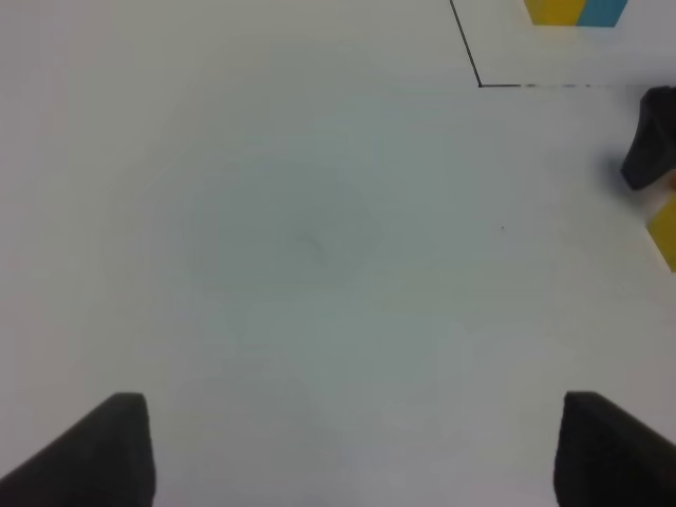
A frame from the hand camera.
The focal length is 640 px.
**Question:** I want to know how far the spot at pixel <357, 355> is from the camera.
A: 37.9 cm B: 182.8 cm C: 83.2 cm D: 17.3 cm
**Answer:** A

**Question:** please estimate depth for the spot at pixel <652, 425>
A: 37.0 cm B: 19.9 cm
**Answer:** A

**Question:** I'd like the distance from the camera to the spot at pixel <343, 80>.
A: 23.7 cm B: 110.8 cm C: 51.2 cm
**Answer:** C

